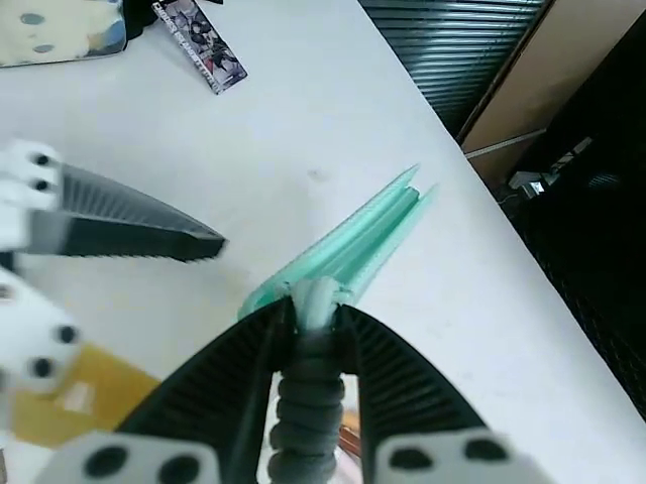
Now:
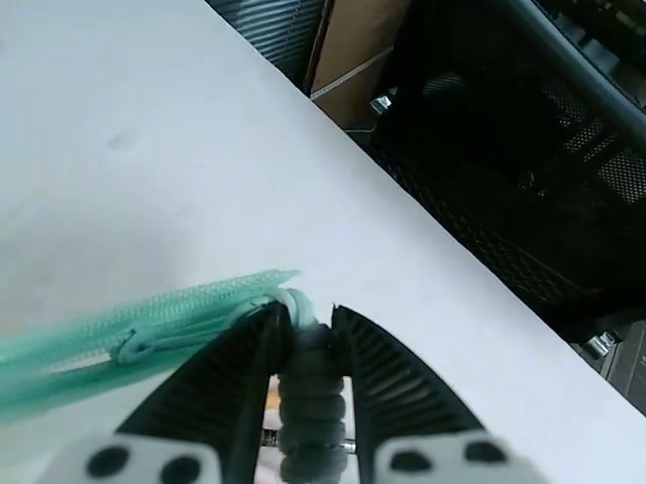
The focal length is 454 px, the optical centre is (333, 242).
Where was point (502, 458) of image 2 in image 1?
on the gripper
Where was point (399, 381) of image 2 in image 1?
on the gripper
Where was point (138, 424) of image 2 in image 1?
on the gripper
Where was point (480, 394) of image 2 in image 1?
out of view
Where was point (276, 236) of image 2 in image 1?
[451, 307]
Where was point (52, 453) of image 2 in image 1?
hidden
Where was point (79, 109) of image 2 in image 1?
[329, 150]
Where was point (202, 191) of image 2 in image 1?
[401, 246]
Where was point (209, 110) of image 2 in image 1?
[424, 178]
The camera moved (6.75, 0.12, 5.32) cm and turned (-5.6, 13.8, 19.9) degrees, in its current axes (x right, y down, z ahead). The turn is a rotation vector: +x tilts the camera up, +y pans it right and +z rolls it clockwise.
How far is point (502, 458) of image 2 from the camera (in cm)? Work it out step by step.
In image 1: it moves with the camera, so can't triangulate
Depth: about 7.7 cm
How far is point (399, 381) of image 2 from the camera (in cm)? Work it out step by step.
In image 1: it moves with the camera, so can't triangulate
Depth: about 9.9 cm
